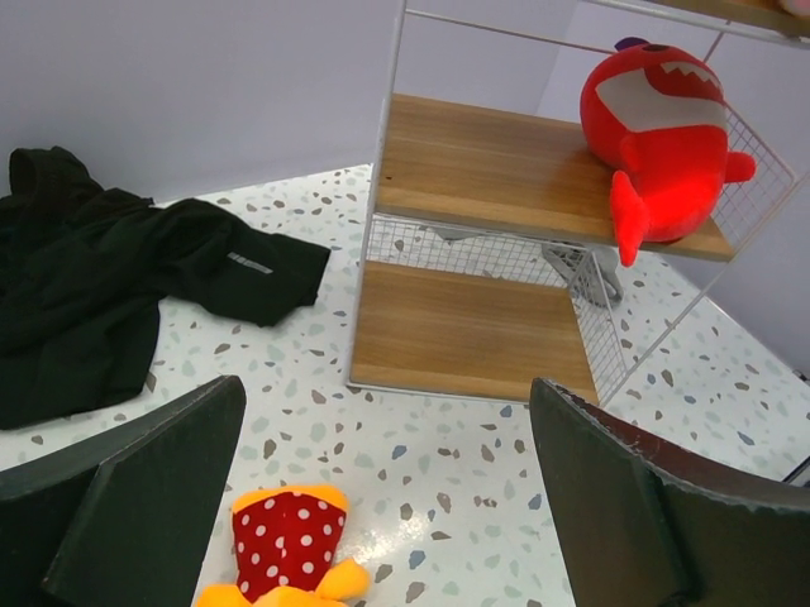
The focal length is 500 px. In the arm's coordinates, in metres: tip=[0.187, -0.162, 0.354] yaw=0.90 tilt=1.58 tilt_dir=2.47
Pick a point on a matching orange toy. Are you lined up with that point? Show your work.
Matching orange toy: at (287, 530)
Spot straight below the gripper: below the picture
Offset right in the picture ≈ -0.042 m
Offset up in the picture ≈ 0.045 m
Picture right, in the arm's axes = (cos(yaw), sin(yaw)) = (cos(0.90), sin(0.90)) = (0.622, 0.783)
Picture up, in the arm's axes = (-sin(yaw), cos(yaw)) = (-0.783, 0.622)
Move = offset right × picture right + offset up × picture up = -0.042 × (0.622, 0.783) + 0.045 × (-0.783, 0.622) = (-0.061, -0.005) m
New position = tip + move = (0.187, -0.162) + (-0.061, -0.005) = (0.126, -0.167) m
Distance to move = √((-0.061)² + (-0.005)²) = 0.061 m
Lined up (within 0.02 m)? 0.061 ≥ 0.02, so no
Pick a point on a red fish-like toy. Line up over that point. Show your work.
Red fish-like toy: at (651, 101)
Spot straight below the gripper: below the picture
Offset right in the picture ≈ 0.203 m
Offset up in the picture ≈ 0.295 m
Picture right, in the arm's axes = (cos(yaw), sin(yaw)) = (cos(0.90), sin(0.90)) = (0.622, 0.783)
Picture up, in the arm's axes = (-sin(yaw), cos(yaw)) = (-0.783, 0.622)
Move = offset right × picture right + offset up × picture up = 0.203 × (0.622, 0.783) + 0.295 × (-0.783, 0.622) = (-0.105, 0.342) m
New position = tip + move = (0.187, -0.162) + (-0.105, 0.342) = (0.082, 0.180) m
Distance to move = √((-0.105)² + 0.342²) = 0.358 m
Lined up to begin with (within 0.02 m)? 0.358 ≥ 0.02, so no
